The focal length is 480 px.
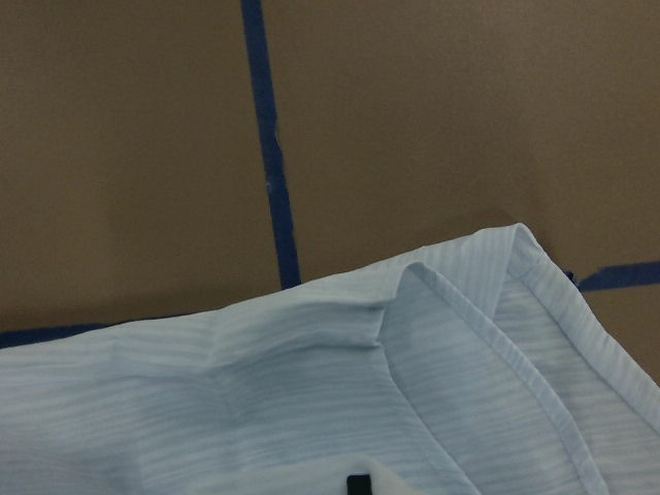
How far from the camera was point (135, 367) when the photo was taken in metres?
0.209

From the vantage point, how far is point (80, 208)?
0.754 ft

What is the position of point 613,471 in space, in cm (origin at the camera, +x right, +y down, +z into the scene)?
(12.2, 9.8, 20.5)

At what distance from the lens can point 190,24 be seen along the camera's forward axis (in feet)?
0.737

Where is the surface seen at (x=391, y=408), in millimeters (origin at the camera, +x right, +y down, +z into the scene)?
(27, 73, 212)

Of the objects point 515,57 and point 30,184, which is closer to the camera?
point 515,57

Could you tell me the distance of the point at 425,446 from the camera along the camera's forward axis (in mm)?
211

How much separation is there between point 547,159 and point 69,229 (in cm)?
22.5

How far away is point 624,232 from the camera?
20.8cm

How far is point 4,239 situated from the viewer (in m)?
0.234

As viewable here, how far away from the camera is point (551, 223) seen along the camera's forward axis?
21.1 centimetres

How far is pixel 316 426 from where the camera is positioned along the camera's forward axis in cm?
21.6

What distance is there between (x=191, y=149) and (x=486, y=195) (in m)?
0.138

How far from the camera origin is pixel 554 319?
0.682 feet

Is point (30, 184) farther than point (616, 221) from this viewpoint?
Yes

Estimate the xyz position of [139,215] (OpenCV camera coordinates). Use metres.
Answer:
(-0.091, -0.015, 0.227)

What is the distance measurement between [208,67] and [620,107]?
0.186 m

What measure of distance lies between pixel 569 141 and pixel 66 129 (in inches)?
9.25

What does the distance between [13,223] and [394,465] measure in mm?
215

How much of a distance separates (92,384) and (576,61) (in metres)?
0.258
